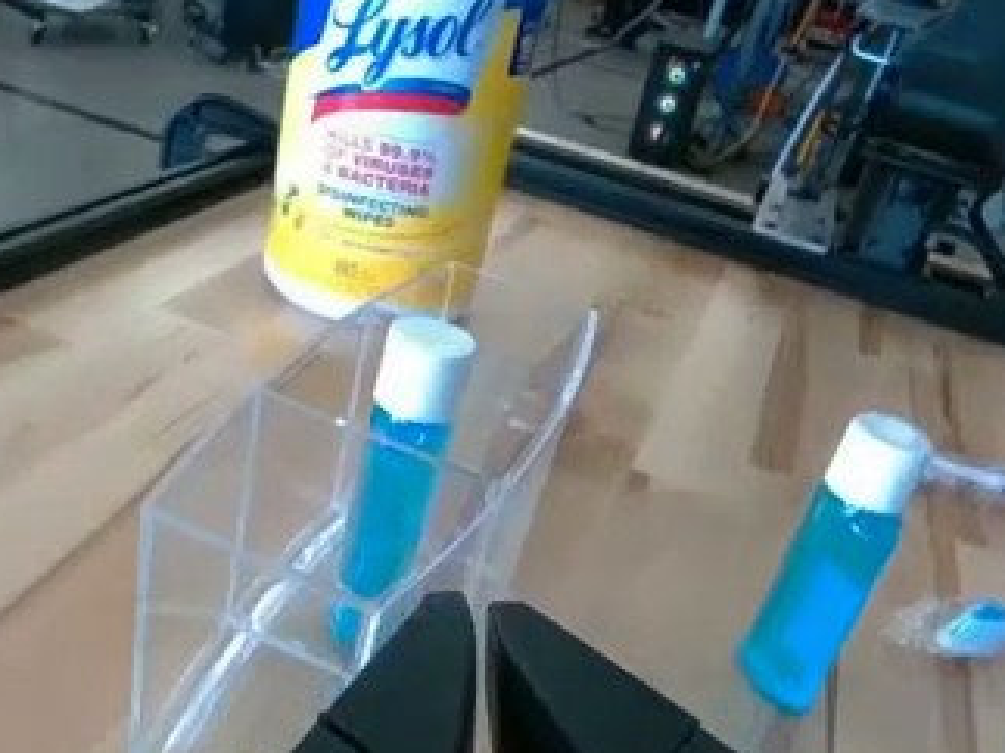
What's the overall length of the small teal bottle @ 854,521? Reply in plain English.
About 93 mm, I think.
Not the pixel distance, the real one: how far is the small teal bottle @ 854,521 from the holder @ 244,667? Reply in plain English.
Roughly 172 mm.
